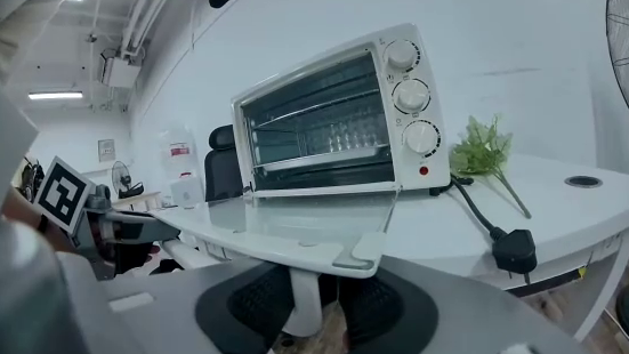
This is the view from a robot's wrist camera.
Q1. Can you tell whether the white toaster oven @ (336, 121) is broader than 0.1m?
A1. yes

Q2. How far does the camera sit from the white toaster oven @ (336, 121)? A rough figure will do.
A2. 0.53m

